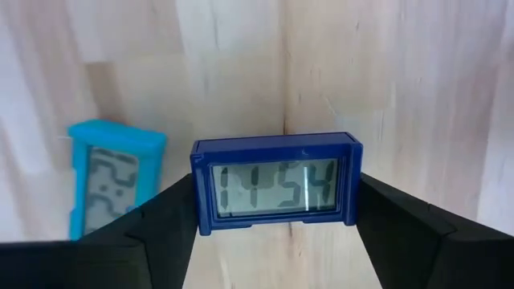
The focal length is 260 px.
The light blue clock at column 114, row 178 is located 7.3 centimeters from the end effector's fingertips.
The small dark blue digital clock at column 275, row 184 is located 1.2 centimeters from the end effector's fingertips.
